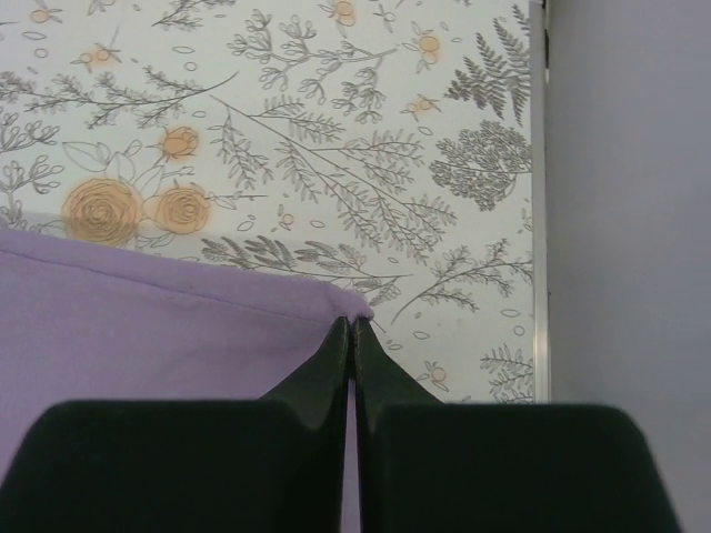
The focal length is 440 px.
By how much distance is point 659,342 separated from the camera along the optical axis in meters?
0.217

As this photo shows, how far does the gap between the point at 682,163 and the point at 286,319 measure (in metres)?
0.211

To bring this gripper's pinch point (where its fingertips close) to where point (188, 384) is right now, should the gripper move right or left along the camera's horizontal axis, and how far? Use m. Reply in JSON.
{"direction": "left", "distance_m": 0.081}

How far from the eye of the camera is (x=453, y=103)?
0.273 metres

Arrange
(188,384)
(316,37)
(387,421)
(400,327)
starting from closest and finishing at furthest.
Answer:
(387,421) < (188,384) < (400,327) < (316,37)

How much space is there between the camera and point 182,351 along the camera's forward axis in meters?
0.216

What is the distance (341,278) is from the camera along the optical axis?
0.795ft

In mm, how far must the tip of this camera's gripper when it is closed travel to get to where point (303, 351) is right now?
70

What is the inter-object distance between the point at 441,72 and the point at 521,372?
19.0 centimetres

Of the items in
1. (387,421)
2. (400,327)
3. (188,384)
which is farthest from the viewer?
(400,327)

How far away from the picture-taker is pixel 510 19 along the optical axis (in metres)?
0.291

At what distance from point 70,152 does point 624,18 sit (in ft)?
1.084

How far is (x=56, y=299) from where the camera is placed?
0.710 ft

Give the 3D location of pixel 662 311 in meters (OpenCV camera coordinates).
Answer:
(0.154, 0.020, 0.217)

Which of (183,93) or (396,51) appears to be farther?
(396,51)

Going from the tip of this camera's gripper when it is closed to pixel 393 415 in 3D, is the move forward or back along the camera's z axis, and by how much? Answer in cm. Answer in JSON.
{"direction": "back", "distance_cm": 11.5}

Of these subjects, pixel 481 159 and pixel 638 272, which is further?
pixel 481 159

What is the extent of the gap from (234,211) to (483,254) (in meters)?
0.145

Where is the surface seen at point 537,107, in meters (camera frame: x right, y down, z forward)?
(0.119, -0.108, 0.284)

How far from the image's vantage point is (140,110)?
0.241 meters

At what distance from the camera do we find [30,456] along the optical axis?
0.032m

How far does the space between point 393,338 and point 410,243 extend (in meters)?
0.055

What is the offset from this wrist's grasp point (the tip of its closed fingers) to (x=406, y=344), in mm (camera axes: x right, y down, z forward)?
(29, 21, 92)

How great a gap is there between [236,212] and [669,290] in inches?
8.94

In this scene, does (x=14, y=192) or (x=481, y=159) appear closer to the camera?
(x=14, y=192)

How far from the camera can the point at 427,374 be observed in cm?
24.0

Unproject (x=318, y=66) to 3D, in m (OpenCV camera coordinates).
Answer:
(-0.023, -0.124, 0.263)
